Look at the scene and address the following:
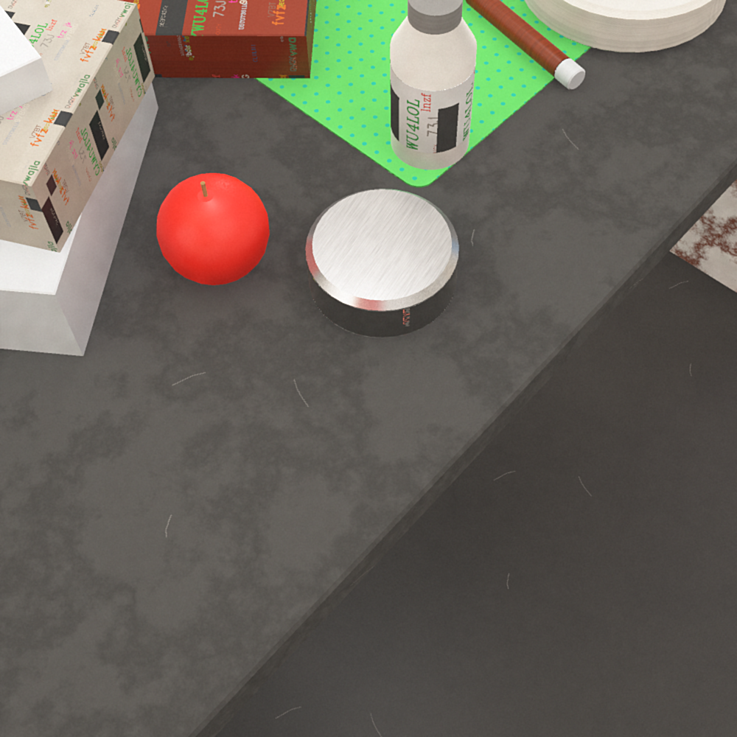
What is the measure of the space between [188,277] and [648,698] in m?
0.859

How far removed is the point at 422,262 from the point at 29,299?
0.683 ft

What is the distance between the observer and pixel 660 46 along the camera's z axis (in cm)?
71.1

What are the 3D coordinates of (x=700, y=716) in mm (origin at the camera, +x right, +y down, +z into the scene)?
(372, 390, 1213)

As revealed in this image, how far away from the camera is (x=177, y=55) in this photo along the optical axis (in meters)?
0.697

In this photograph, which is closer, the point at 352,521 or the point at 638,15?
the point at 352,521

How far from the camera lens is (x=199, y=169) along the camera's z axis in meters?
0.674

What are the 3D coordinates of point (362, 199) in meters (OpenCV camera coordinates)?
(-0.004, -0.096, 0.614)

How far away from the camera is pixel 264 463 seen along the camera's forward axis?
1.861ft

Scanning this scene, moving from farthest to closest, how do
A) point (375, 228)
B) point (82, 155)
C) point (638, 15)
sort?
point (638, 15)
point (375, 228)
point (82, 155)

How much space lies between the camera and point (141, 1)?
0.700 metres

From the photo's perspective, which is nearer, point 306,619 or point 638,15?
point 306,619

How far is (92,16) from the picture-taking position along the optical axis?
581 millimetres

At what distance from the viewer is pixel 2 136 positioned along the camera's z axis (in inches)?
21.13

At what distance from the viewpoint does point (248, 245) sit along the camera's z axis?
23.35 inches

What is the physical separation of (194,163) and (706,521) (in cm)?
90.0

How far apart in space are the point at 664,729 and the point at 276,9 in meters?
0.903
